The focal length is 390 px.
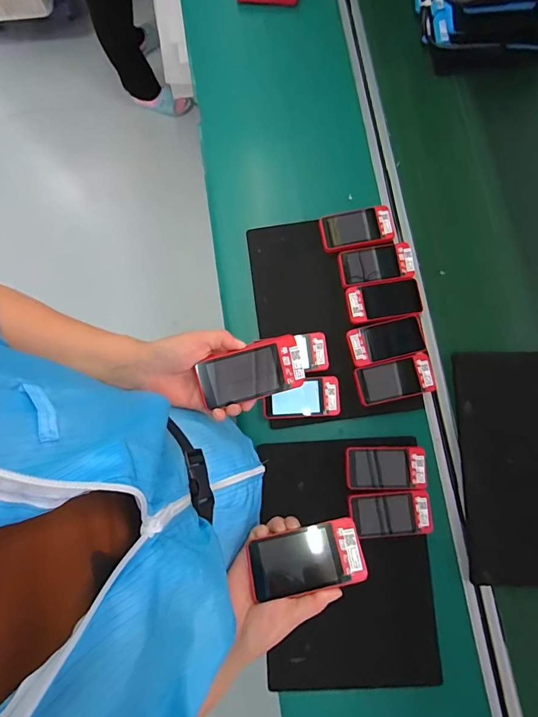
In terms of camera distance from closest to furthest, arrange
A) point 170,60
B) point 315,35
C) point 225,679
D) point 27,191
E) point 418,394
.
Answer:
point 225,679 < point 418,394 < point 315,35 < point 170,60 < point 27,191

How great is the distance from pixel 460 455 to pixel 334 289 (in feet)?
1.106

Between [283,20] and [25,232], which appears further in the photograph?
[25,232]

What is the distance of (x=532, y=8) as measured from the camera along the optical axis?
639mm

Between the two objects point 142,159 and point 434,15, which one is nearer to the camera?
point 434,15

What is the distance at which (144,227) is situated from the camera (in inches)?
74.31

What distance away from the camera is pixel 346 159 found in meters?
0.866

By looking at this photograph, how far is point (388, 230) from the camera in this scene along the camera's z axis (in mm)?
654

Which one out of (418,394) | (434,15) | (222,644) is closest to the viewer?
(222,644)

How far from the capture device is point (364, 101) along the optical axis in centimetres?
80.2

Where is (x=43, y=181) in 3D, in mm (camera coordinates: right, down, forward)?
(-1006, -795, 1767)

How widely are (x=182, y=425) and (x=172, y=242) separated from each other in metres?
1.685

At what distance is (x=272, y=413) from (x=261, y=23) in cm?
77.4

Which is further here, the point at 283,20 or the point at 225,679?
the point at 283,20

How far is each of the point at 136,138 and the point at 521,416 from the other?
1765 millimetres

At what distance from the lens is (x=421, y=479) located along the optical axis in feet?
1.913

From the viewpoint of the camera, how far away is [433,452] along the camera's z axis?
63.2 centimetres

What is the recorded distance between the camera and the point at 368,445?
619mm

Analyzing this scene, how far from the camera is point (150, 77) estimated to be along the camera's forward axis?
1540 mm

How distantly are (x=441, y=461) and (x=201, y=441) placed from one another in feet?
1.364

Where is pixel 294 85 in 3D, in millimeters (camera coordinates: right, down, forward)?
(53, -563, 803)

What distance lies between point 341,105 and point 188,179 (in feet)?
3.652

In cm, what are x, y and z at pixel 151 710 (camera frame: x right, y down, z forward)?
(-7.2, 21.4, 24.2)
